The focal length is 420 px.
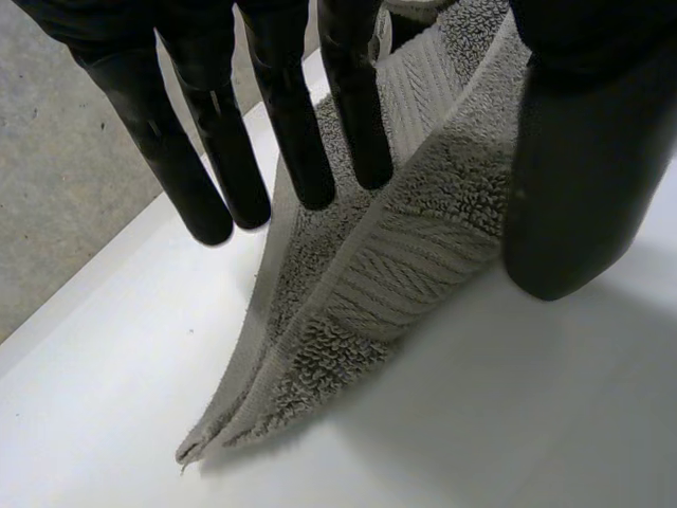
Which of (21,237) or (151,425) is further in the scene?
(21,237)

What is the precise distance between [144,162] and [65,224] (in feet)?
0.394

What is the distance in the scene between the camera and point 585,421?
15.1 cm

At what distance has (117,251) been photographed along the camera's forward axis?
1.484 ft

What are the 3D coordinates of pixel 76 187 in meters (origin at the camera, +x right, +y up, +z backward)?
(-0.315, 0.083, -0.493)

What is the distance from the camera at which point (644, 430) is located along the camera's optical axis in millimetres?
142

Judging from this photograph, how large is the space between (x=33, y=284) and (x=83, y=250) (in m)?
0.069

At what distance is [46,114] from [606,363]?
0.563 m

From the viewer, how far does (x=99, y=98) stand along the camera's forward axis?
18.81 inches

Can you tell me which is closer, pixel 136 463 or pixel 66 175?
pixel 136 463

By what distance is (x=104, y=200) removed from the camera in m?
0.510

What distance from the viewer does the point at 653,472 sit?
13.4 centimetres

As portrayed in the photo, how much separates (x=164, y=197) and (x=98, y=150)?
3.85 inches

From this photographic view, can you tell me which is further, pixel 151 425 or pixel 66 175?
pixel 66 175

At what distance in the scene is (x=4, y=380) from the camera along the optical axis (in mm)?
369

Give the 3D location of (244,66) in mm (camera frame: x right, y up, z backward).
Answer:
(-123, 249, -536)

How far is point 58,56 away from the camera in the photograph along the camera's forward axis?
0.450m

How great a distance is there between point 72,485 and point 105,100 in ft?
1.359

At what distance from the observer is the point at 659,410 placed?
14.4cm

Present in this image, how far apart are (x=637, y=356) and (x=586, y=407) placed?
0.094 ft

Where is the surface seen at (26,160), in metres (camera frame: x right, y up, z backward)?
(-0.352, 0.110, -0.464)
